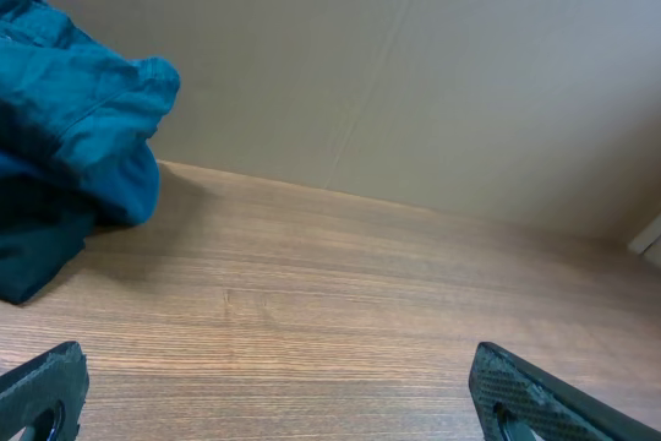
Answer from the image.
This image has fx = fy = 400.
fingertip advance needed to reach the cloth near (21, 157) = 21.3 cm
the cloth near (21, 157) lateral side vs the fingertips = left
